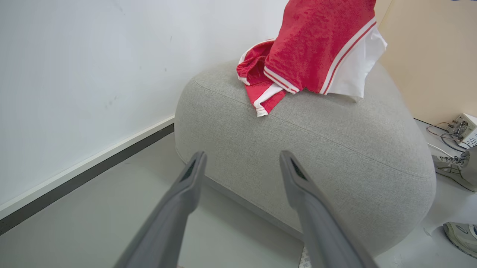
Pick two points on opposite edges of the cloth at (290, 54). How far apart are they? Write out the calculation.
Physical size: about 25.7 cm
Edge pixels: (238, 64), (383, 38)
Size in the image = sqrt((383 - 238)^2 + (64 - 38)^2) = 147 px
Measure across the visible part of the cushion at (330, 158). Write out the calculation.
Physical size: about 52.8 cm
Edge pixels: (180, 156), (431, 160)
Size in the image = sqrt((431 - 180)^2 + (160 - 156)^2) = 251 px
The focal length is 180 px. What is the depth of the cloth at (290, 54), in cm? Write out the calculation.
Distance from the camera = focal length * physical size / size in the image = 180 * 25.7 / 147 = 31.5 cm
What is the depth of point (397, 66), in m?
1.172
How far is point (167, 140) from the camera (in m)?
0.718
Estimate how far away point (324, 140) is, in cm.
31.2
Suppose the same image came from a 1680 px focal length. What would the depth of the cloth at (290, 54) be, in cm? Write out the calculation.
Distance from the camera = focal length * physical size / size in the image = 1680 * 25.7 / 147 = 293.7 cm
